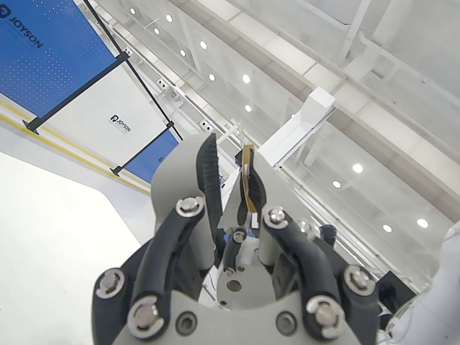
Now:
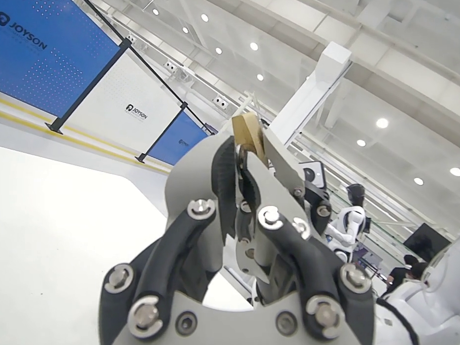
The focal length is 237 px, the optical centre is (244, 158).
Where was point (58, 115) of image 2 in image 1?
[38, 114]
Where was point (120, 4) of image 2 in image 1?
[123, 18]
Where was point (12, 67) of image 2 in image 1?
[1, 59]
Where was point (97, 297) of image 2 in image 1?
[56, 318]
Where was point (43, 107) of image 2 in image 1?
[24, 104]
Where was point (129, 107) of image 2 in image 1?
[114, 117]
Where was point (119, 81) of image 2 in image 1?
[109, 91]
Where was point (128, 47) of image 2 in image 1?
[125, 60]
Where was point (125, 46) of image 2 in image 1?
[122, 58]
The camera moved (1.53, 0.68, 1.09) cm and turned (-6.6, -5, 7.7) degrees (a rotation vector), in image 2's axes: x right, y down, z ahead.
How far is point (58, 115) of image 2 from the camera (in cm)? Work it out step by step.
In image 1: (38, 114)
Lens distortion: too large to triangulate
Estimated depth ≈ 219.2 cm
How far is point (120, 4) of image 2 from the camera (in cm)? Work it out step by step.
In image 1: (123, 18)
Lens distortion: too large to triangulate
Estimated depth ≈ 703.8 cm
